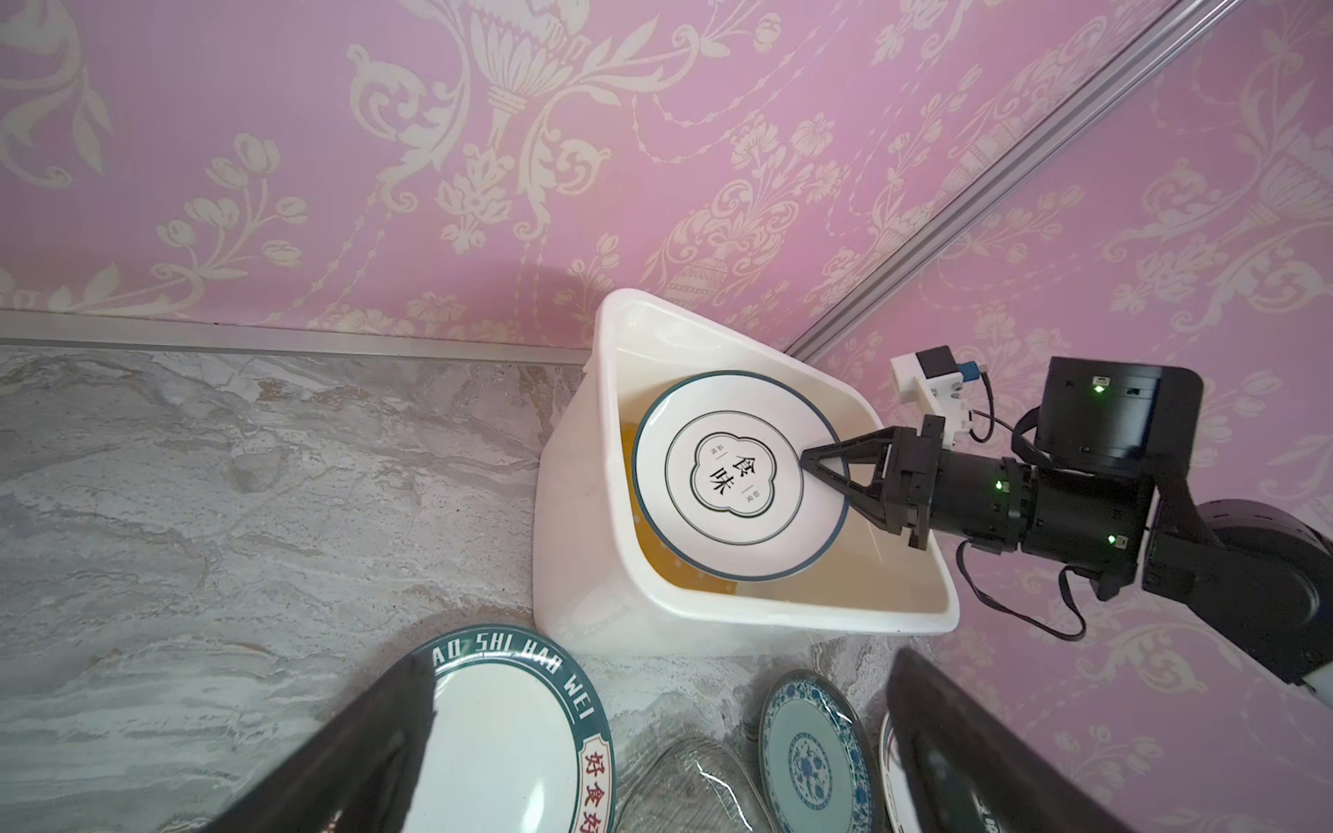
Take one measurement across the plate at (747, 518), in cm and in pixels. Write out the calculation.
Real size: about 17.3 cm
Opposite edges: (721, 371), (754, 580)
Size in the image = sqrt((754 - 721)^2 + (580 - 371)^2) = 212 px
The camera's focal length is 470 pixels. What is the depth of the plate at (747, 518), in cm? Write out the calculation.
Depth = focal length * real size / size in the image = 470 * 17.3 / 212 = 38.4 cm
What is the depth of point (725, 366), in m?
0.43
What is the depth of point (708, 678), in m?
0.43
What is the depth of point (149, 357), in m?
0.32
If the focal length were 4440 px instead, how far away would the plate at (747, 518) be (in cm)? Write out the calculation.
Depth = focal length * real size / size in the image = 4440 * 17.3 / 212 = 362.3 cm
